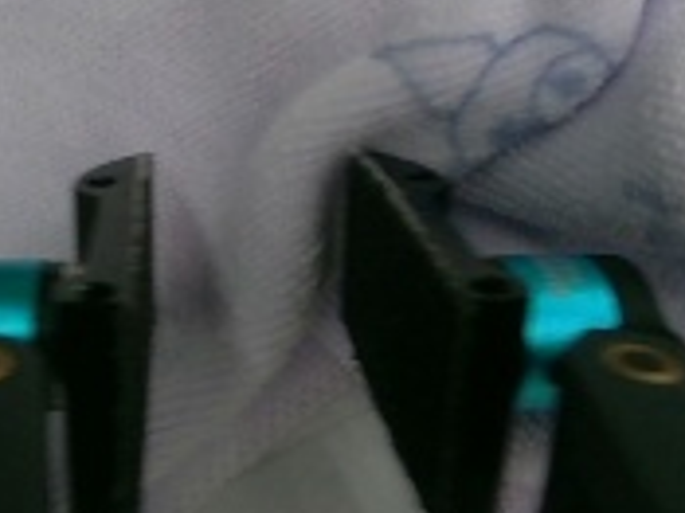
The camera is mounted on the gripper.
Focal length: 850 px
Operator: Check whether the distance from the camera to the spot at pixel 389,373 is below 170 mm.
Robot: Yep
Operator: Check whether the distance from the camera to the spot at pixel 409,178 is below 60 mm.
Robot: Nope
Operator: Check whether the distance from the camera to the spot at pixel 491,107 is below 200 mm.
Robot: Yep
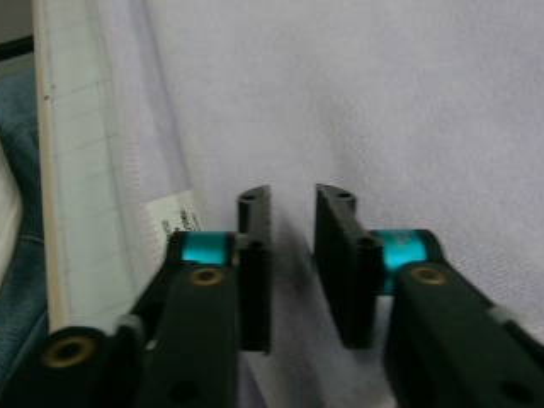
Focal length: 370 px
Operator: Check whether the distance from the camera to the spot at pixel 152,215 is below 77 mm.
Robot: Nope
Operator: Check whether the distance from the camera to the spot at pixel 500,206 is below 76 mm.
Robot: Nope
Operator: Check whether the distance from the camera to the spot at pixel 439,181 is below 300 mm.
Robot: Yep
